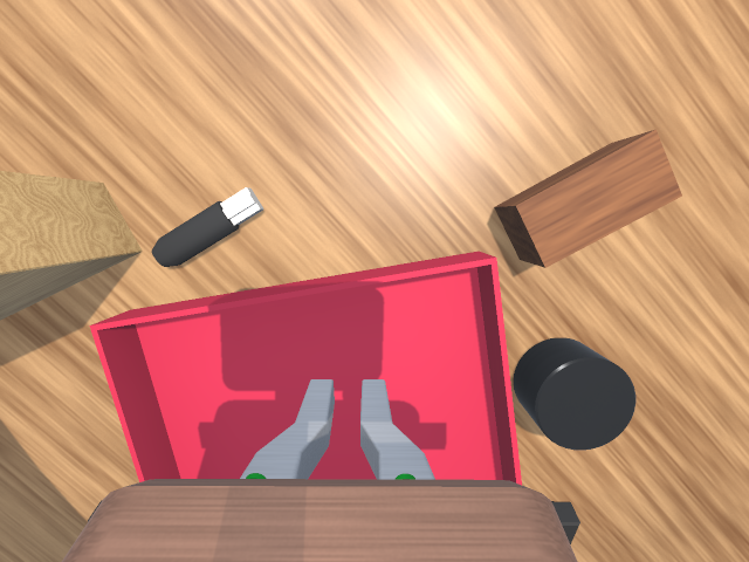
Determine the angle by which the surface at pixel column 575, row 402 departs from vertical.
about 90 deg
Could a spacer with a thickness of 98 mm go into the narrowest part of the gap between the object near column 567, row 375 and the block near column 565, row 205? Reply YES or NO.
NO
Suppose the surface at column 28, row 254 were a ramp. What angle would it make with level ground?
about 90 deg
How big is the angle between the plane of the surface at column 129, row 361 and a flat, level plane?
about 90 deg
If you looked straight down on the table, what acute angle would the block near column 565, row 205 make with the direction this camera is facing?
about 60 deg
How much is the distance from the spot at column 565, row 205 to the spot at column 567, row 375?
about 75 mm
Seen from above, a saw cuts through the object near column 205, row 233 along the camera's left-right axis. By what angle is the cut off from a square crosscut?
about 59 deg
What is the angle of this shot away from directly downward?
about 10 deg
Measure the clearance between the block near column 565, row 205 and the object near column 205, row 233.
about 112 mm
